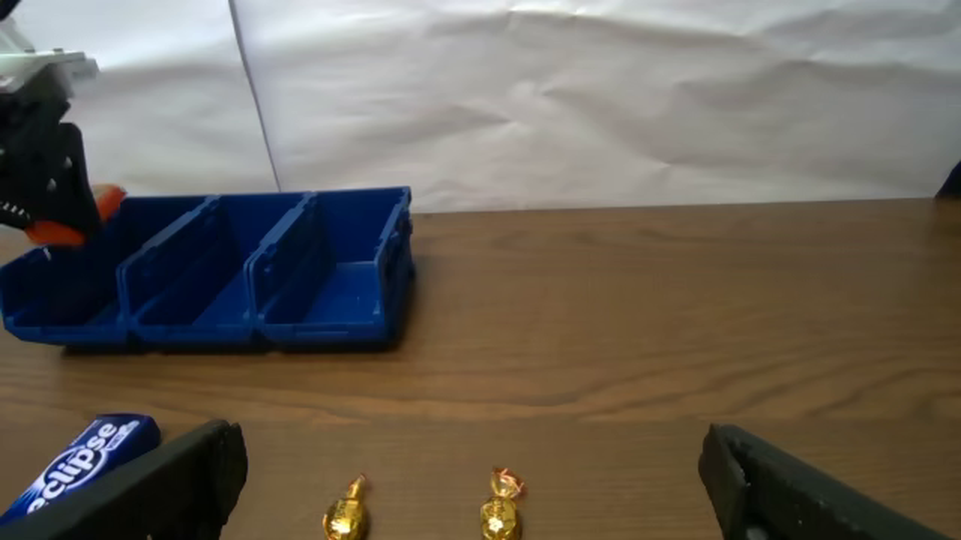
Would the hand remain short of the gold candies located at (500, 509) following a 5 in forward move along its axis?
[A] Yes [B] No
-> B
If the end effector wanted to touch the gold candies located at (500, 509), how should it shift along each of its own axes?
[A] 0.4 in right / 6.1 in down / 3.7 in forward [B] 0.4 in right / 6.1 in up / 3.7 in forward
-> A
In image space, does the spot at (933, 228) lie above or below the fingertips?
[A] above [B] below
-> A
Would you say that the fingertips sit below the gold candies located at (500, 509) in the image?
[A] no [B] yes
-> A
